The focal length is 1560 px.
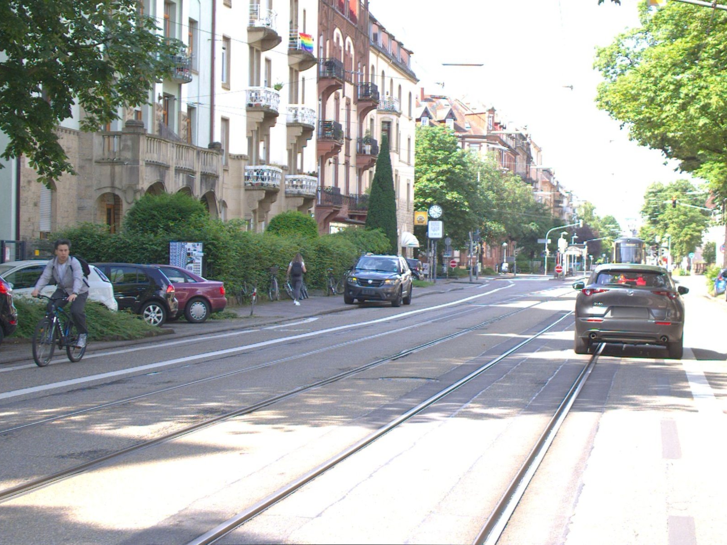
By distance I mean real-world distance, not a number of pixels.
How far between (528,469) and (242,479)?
2191mm

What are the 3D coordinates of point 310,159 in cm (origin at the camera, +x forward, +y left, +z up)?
(7928, 270, 571)

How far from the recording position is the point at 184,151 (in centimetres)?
5267

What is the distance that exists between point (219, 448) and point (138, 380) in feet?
23.9

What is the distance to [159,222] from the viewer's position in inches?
1789

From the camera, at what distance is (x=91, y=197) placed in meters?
49.7

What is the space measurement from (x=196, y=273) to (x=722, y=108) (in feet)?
87.5

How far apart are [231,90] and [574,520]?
5686 cm

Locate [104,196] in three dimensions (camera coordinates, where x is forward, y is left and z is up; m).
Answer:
(49.71, 8.29, 2.42)

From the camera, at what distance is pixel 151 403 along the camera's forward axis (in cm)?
1576

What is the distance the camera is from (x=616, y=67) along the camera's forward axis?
231 feet

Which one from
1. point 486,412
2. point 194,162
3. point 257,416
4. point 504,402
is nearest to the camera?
point 257,416

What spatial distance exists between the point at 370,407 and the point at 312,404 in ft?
2.00

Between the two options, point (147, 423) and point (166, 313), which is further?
point (166, 313)

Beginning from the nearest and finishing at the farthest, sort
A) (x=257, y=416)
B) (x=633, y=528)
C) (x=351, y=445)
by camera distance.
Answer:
(x=633, y=528) < (x=351, y=445) < (x=257, y=416)

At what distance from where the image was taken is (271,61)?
7135cm

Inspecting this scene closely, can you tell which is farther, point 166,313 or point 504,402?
point 166,313

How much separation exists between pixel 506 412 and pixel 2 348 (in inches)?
442

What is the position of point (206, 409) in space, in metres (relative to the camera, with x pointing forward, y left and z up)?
(15.39, 1.55, -1.35)

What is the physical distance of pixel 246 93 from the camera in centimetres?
6830

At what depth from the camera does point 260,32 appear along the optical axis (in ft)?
226

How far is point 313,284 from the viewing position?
48.2 m

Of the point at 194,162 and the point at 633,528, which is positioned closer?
the point at 633,528
